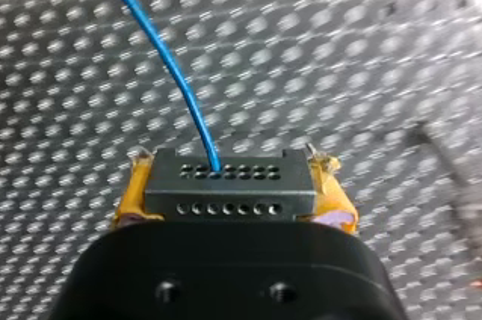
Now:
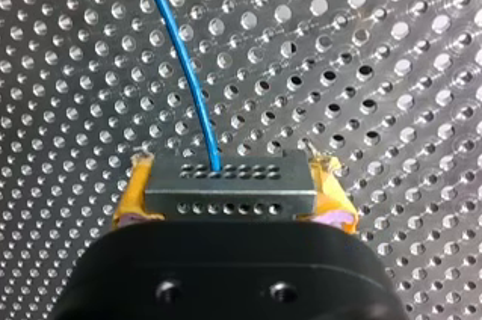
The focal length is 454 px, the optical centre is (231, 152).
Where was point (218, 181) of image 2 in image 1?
moved
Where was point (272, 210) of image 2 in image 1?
moved
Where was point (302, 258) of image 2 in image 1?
on the gripper
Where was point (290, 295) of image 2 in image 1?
on the gripper
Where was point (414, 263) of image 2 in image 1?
out of view
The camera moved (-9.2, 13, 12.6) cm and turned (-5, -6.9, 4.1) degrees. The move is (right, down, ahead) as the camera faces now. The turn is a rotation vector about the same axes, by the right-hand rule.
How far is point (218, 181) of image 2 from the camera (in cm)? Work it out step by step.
Same point in image 1: it moved, so can't triangulate
Estimated depth ≈ 11.2 cm
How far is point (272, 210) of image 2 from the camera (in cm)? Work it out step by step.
Same point in image 1: it moved, so can't triangulate
Estimated depth ≈ 11.1 cm
